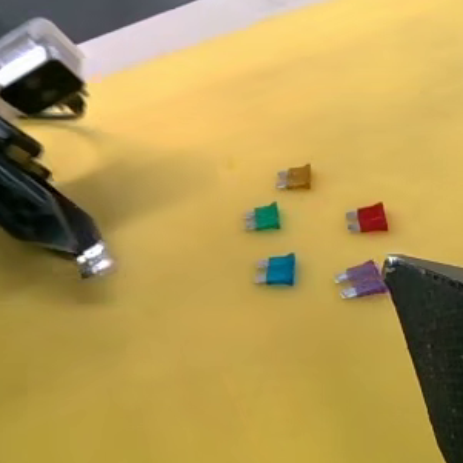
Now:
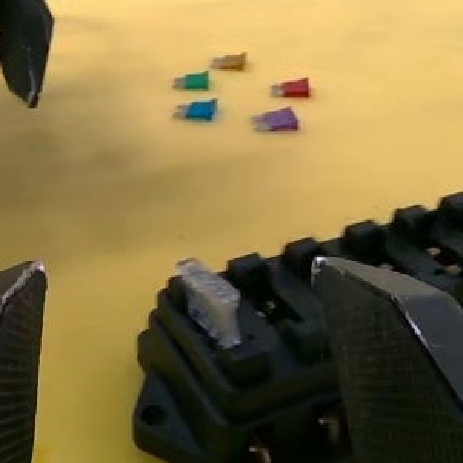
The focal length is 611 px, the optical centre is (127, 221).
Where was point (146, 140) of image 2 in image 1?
[233, 325]
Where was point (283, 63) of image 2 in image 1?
[351, 171]
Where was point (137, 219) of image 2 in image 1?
[247, 459]
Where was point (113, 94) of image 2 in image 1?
[185, 250]
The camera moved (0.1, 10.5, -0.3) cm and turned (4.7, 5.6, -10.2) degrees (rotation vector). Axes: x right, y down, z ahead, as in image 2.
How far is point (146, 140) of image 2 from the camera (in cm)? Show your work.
In image 1: (233, 325)
Lens distortion: small
Corrected for the turn = (233, 325) rotated by (-4.7, -5.6, 10.2) degrees = (149, 388)
Parallax in y = 388 - 140 = 248 px
Pixels from centre = 388 - 221 = 167 px
Depth = (focal length * move down - pixels from centre * move ahead) / parallax = (611 * 10.5 - 167 * (-0.3)) / 248 = (6415.5 - (-50.1)) / 248 = 6465.6 / 248 = 26.1 cm
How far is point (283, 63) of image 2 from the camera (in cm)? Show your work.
In image 1: (351, 171)
Lens distortion: small
Corrected for the turn = (351, 171) rotated by (-4.7, -5.6, 10.2) degrees = (286, 256)
Parallax in y = 256 - 63 = 193 px
Pixels from centre = 256 - 221 = 35 px
Depth = (focal length * move down - pixels from centre * move ahead) / parallax = (611 * 10.5 - 35 * (-0.3)) / 193 = (6415.5 - (-10.5)) / 193 = 6426 / 193 = 33.3 cm
